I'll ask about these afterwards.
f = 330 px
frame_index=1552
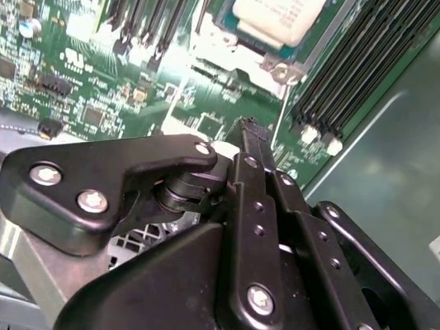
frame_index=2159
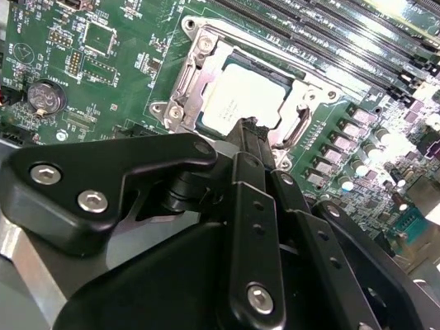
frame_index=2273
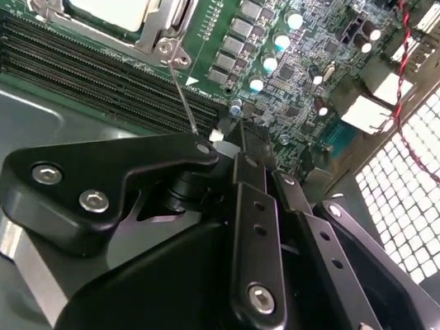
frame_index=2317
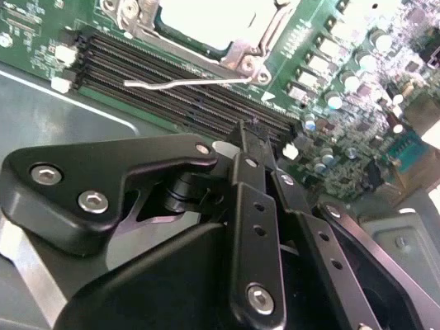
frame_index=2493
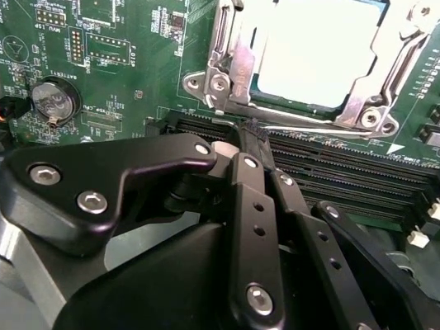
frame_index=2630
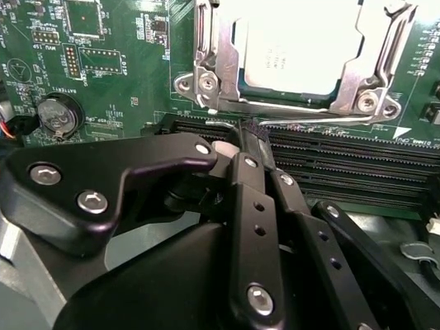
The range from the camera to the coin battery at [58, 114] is 7 inches.
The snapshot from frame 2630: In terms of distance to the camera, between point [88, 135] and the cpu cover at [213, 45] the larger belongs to point [88, 135].
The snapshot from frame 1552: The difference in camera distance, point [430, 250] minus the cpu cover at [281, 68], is -2 inches.
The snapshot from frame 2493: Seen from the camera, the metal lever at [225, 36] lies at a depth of 5 inches.
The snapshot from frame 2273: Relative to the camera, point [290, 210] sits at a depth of 4 inches.
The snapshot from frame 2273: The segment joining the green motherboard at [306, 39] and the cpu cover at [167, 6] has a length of 3 inches.
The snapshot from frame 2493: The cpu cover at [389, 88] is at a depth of 5 inches.
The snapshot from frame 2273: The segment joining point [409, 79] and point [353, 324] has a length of 6 inches.
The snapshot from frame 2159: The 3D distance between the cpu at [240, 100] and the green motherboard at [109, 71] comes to 3 inches.
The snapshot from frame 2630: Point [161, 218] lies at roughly 4 inches from the camera.
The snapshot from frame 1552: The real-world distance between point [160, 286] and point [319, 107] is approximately 7 inches.
